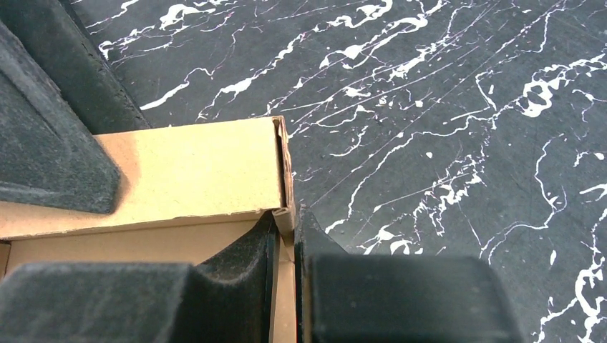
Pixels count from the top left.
Query: Depth estimate for the surface at (66, 151), please. Roughly is fine.
Result: 7 cm
Query: I'd like the distance from the camera to the surface at (414, 176). Roughly is fine.
Result: 23 cm
Query: Depth of the surface at (498, 13) minus depth of the surface at (16, 120)? Roughly is fine.
Result: 23 cm
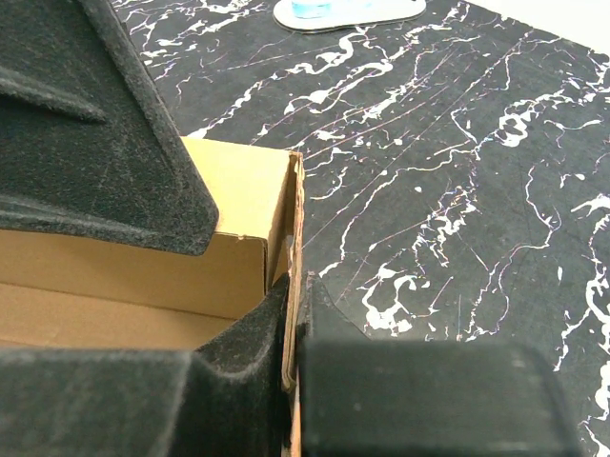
Query: Depth estimate for the surface at (421, 213), please. Roughly is fine.
Result: 27 cm
Query: I'd like the distance from the camera to the surface at (449, 21). Roughly is fine.
Result: 43 cm
Query: Depth of the surface at (188, 222) minus depth of the surface at (521, 368)? Roughly is fine.
Result: 6 cm
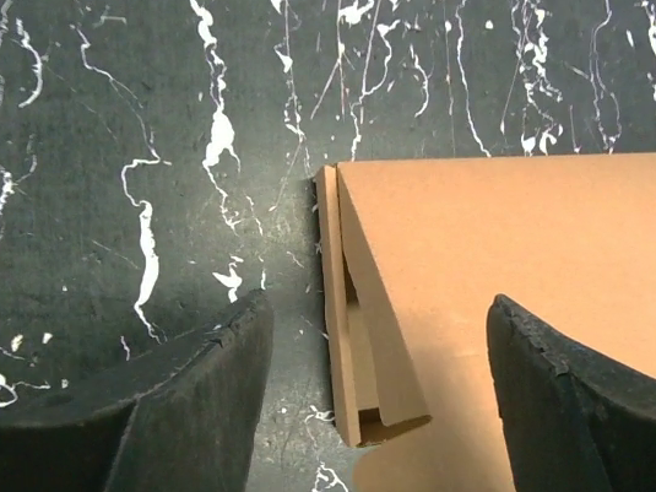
Query: Depth estimate for the surface at (622, 272), please. Roughly is fine.
Result: 21 cm
Query: I'd like the distance from the camera to the surface at (305, 291). Roughly is fine.
Result: 27 cm
Query: Depth of the surface at (231, 258) minus depth of the surface at (505, 275)? Roughly is fine.
Result: 7 cm
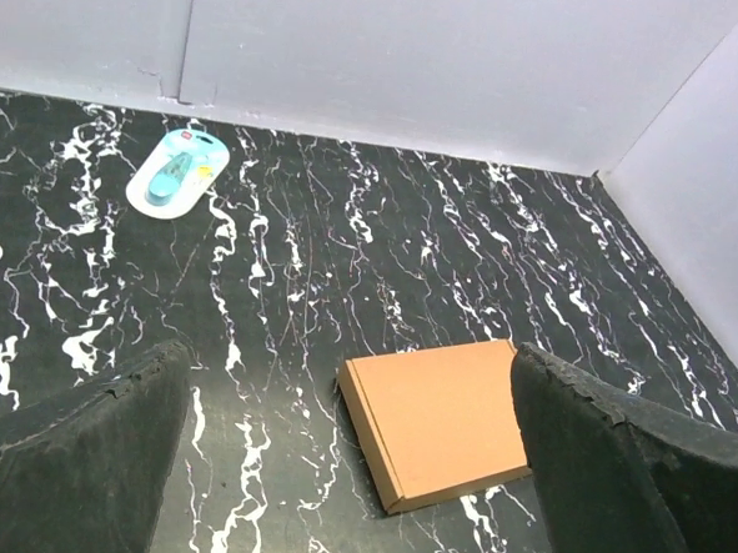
Query: Depth estimate for the surface at (71, 380), please. Roughly is fine.
Result: 42 cm
Query: I'd like the distance from the camera to the surface at (622, 161). Roughly is fine.
Result: 102 cm
Query: Depth of the surface at (668, 102) minus depth of the surface at (123, 274)? Roughly is fine.
Result: 44 cm
